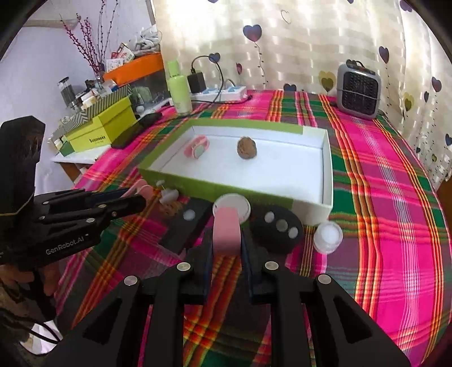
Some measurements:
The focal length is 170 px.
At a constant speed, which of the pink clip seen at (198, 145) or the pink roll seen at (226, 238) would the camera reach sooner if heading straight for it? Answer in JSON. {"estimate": "the pink roll"}
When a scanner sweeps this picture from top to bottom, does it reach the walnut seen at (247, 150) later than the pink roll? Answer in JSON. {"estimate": "no"}
